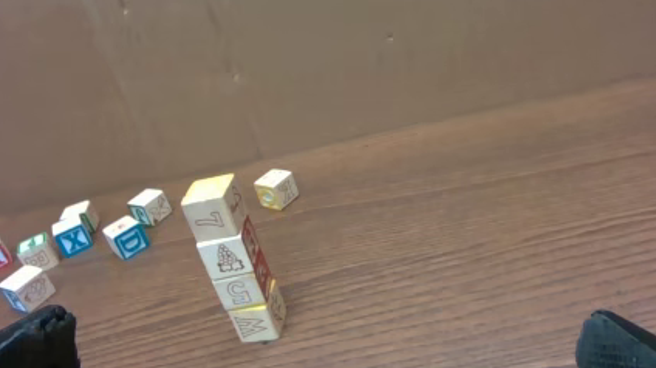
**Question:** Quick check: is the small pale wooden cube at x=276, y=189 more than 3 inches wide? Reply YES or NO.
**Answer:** NO.

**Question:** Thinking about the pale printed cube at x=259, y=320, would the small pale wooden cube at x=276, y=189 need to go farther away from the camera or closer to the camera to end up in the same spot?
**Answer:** Closer.

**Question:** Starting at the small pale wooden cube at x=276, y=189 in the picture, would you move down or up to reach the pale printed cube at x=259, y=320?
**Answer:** Down.

